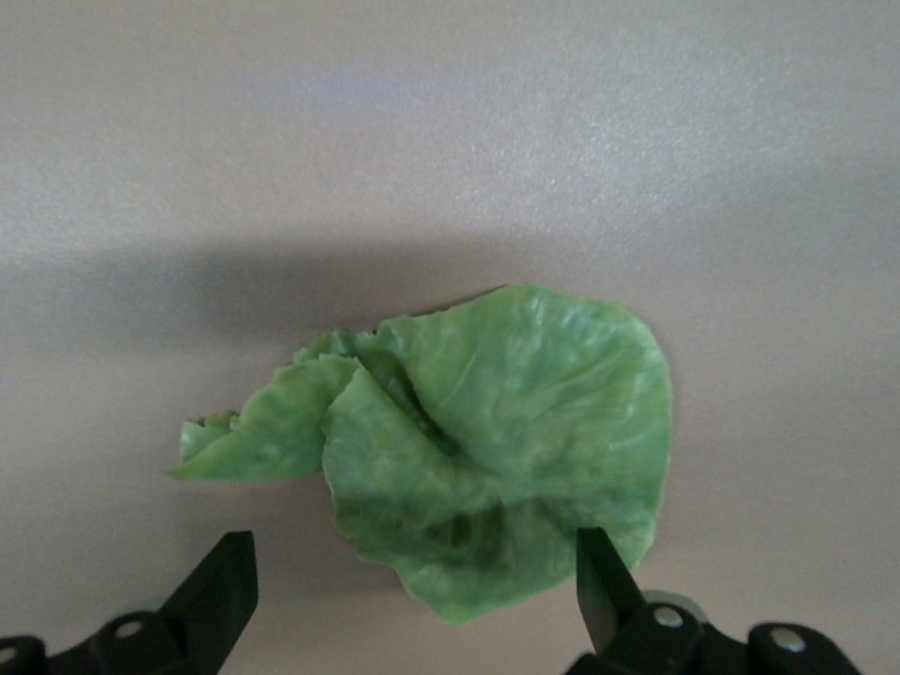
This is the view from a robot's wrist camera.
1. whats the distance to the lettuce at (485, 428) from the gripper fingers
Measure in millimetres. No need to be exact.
39 mm
